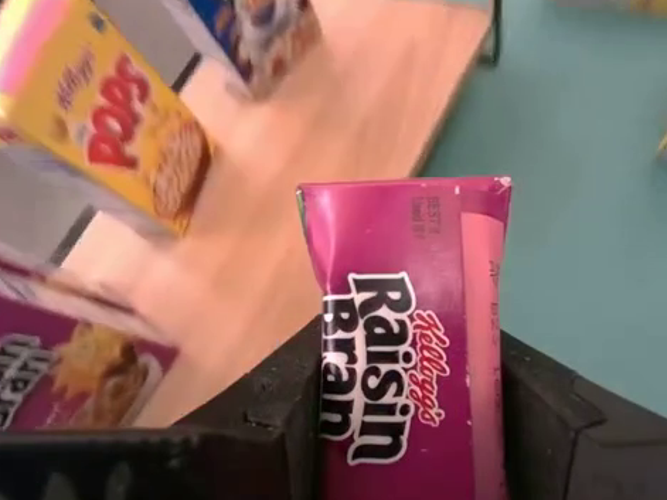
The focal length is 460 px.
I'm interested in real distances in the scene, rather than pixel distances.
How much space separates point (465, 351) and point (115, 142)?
0.235 m

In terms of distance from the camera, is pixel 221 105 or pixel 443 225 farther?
pixel 221 105

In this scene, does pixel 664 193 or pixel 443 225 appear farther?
pixel 664 193

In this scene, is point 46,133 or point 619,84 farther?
point 619,84

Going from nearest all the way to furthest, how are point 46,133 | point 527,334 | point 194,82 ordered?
point 46,133 → point 527,334 → point 194,82

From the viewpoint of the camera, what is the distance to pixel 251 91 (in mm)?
314

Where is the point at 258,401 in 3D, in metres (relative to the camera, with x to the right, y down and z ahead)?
(-0.011, 0.022, 0.066)

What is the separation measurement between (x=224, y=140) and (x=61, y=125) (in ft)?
0.383

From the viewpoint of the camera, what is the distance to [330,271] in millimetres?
82

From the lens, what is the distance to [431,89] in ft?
0.936

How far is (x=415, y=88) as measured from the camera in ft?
0.951

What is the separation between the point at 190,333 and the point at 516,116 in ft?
0.840

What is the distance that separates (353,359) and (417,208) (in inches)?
1.12

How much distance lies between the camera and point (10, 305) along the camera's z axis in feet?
0.590

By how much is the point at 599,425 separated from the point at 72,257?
0.347 metres

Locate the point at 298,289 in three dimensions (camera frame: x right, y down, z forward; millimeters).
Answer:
(-20, 23, 265)

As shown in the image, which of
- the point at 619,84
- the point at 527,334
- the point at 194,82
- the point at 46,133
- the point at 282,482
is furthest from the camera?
the point at 194,82

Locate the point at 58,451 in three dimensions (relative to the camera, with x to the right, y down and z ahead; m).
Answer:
(-0.021, 0.016, 0.036)

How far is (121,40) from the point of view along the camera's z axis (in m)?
0.246

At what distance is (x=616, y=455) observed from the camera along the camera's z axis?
0.049 m

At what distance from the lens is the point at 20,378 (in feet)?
0.637

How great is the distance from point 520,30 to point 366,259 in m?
0.331

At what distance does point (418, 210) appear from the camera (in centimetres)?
8.1
